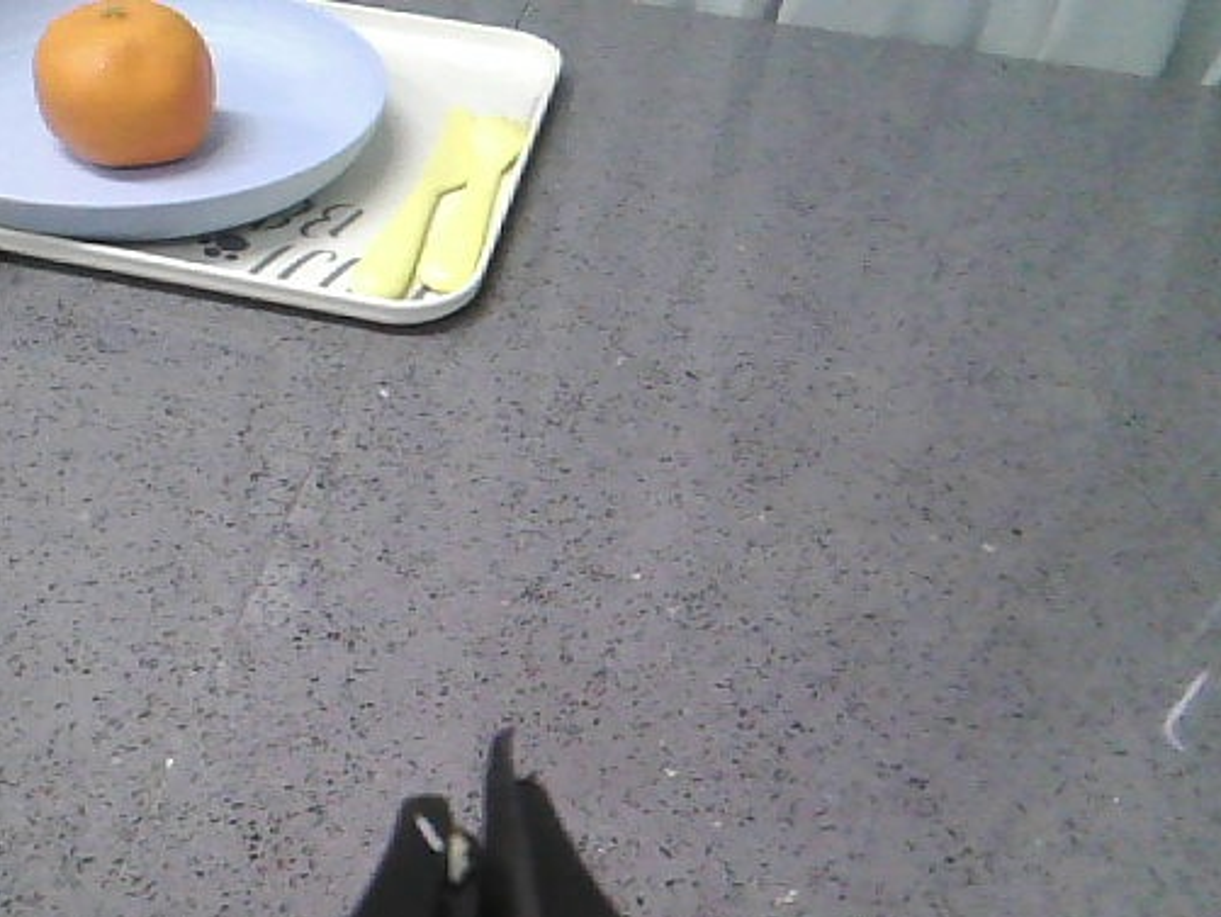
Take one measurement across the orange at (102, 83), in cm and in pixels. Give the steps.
Physical span: about 7.3 cm
Edge pixels: (35, 83), (215, 83)
Span in pixels = 215 - 35 = 180 px
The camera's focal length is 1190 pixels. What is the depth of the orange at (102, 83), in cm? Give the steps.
Distance from the camera = focal length * physical span / span in pixels = 1190 * 7.3 / 180 = 48.3 cm
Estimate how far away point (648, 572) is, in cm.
37.8
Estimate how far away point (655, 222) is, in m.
0.53
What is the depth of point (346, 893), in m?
0.30
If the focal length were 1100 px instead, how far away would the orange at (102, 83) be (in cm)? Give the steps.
Distance from the camera = focal length * physical span / span in pixels = 1100 * 7.3 / 180 = 44.6 cm
